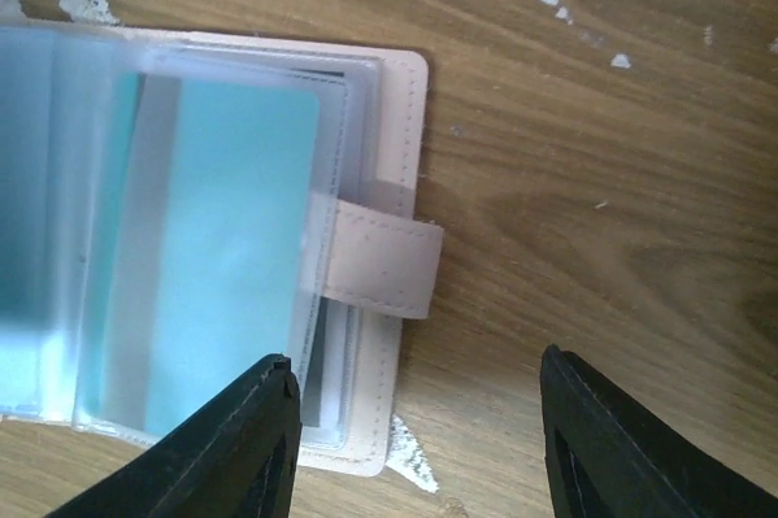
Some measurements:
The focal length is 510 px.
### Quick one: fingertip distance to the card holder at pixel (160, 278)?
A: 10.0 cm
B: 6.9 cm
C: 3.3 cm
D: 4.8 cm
B

